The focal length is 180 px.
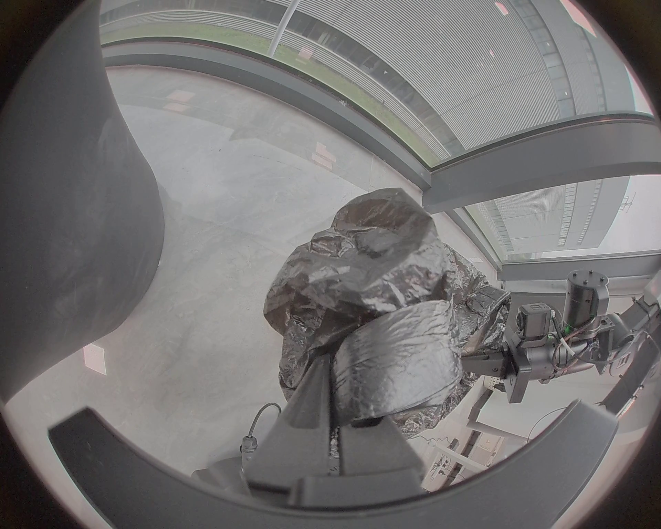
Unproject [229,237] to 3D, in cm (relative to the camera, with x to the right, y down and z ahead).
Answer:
(-18.4, -5.1, 29.4)

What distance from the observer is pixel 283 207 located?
34.7 cm

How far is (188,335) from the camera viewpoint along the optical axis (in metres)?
0.248

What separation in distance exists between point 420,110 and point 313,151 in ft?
1.130

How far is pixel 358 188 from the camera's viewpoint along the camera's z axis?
17.18 inches

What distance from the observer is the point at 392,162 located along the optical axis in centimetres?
50.4

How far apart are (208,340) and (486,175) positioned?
0.811 m

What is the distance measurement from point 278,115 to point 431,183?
0.554 meters

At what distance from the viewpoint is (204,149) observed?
264 millimetres

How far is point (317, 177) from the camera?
38.4cm

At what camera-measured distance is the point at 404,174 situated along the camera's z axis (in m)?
0.546

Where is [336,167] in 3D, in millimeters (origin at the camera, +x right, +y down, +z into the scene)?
(11, -241, 408)

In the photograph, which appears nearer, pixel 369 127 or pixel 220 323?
pixel 220 323

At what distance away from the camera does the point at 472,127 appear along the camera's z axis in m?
0.361

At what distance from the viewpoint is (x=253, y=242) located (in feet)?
1.038

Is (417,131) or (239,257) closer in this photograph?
(239,257)

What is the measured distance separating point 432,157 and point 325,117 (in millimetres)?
408

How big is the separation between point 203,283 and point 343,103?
1.781 feet

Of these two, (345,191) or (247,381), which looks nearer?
(247,381)

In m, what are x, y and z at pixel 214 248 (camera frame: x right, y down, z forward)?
(-0.206, -0.029, 0.281)

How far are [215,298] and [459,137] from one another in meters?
0.780
